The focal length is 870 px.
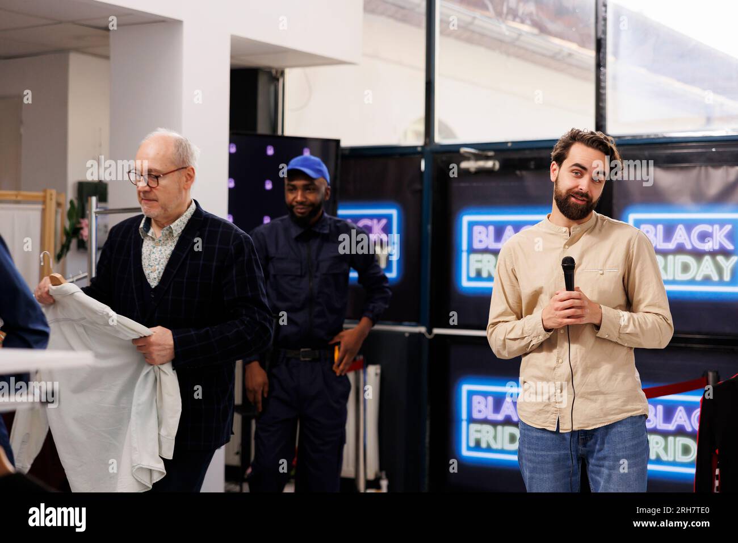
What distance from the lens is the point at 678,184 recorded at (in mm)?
4492

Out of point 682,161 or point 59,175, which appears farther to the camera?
point 59,175

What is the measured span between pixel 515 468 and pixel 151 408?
2.52 m

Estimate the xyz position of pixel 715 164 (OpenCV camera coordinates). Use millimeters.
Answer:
(1757, -543, 4422)

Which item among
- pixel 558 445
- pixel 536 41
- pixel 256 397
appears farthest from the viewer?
pixel 536 41

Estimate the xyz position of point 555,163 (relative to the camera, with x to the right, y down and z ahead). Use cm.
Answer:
(62, -36, 291)

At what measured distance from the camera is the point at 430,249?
198 inches

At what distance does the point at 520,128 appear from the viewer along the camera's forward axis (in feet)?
16.3

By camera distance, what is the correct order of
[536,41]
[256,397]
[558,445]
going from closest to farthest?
[558,445], [256,397], [536,41]

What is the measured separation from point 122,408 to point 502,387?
249 cm

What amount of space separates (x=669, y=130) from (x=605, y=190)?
0.45 m

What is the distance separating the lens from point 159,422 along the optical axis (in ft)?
9.42

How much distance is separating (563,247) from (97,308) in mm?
1509

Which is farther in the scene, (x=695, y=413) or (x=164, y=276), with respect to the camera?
(x=695, y=413)

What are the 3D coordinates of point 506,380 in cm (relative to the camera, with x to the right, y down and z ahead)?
(77, 61, 487)

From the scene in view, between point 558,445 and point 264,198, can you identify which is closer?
point 558,445

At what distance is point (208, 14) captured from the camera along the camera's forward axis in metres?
4.32

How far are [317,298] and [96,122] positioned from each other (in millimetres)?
2143

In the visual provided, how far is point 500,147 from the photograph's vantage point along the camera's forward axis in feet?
16.1

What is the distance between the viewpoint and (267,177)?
4.81 m

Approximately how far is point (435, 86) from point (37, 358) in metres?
3.97

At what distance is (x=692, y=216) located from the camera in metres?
4.47

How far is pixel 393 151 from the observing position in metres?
5.16
